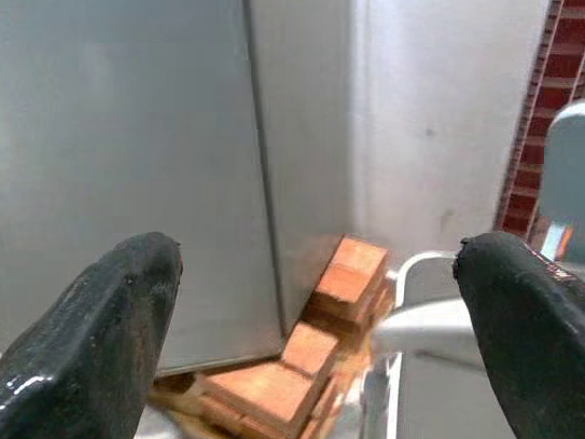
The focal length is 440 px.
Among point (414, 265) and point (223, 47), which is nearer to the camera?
point (223, 47)

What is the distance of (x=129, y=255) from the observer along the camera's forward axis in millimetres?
81

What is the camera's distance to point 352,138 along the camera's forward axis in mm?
942

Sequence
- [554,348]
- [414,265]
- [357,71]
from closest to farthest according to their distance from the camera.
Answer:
[554,348]
[414,265]
[357,71]

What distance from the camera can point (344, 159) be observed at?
0.915 m

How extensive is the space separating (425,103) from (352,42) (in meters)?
0.179

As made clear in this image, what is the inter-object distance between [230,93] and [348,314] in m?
0.551

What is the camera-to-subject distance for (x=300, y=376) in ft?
2.454

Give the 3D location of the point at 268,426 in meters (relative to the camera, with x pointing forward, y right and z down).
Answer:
(0.745, -0.042, 0.358)

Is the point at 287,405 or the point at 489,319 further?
the point at 287,405

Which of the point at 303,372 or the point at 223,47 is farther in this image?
the point at 303,372

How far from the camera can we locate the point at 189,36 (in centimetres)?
48.4

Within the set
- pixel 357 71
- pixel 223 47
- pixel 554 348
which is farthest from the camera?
pixel 357 71

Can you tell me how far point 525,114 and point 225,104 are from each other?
1.761 ft

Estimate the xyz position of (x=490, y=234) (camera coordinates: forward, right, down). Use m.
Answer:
(0.096, 0.044, 0.003)

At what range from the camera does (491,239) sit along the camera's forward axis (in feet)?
0.305

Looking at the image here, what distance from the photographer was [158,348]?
0.295ft

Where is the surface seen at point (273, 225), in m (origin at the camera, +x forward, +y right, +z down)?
(0.611, -0.028, 0.009)

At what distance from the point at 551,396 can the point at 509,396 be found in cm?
1.3

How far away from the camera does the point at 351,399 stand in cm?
90.9

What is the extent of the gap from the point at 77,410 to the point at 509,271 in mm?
75

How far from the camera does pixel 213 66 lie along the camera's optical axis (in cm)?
49.4

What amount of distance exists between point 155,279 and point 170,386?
37.17 inches
